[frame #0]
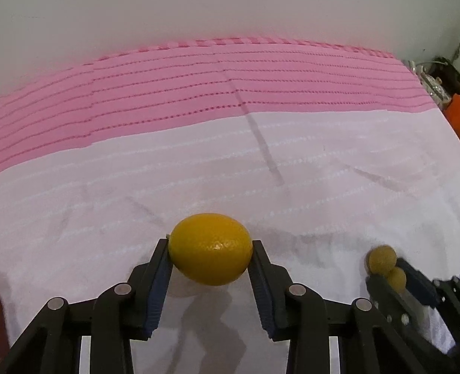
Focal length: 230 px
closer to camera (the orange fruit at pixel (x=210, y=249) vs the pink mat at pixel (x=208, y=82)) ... the orange fruit
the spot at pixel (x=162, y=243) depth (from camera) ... 10.7 centimetres
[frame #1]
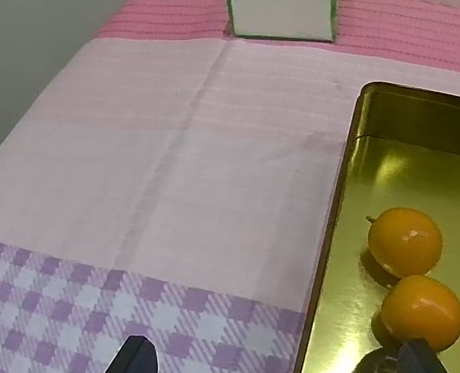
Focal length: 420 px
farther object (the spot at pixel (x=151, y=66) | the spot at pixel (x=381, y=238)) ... the spot at pixel (x=151, y=66)
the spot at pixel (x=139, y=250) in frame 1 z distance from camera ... 24.1 centimetres
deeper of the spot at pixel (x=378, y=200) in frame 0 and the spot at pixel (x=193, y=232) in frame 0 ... the spot at pixel (x=378, y=200) in frame 0
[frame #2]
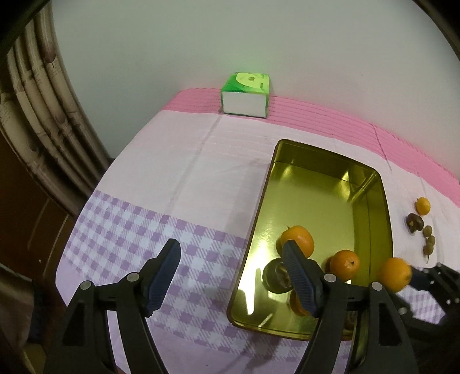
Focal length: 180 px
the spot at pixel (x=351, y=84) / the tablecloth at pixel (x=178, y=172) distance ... 45.6 centimetres
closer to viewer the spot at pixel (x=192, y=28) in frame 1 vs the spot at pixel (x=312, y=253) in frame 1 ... the spot at pixel (x=312, y=253) in frame 1
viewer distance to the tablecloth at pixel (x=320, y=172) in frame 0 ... 18.9 centimetres
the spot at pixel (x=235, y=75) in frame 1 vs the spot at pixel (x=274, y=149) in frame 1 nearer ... the spot at pixel (x=274, y=149) in frame 1
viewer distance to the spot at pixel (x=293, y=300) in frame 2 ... 16.2 centimetres
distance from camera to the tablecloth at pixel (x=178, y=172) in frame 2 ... 26.4 centimetres
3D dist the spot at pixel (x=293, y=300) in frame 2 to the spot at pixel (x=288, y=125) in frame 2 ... 31.8 centimetres
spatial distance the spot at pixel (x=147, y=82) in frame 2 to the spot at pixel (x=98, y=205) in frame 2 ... 44.9 centimetres
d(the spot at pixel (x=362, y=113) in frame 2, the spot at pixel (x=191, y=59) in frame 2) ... 49.2 centimetres
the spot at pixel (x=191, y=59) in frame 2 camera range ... 37.2 centimetres
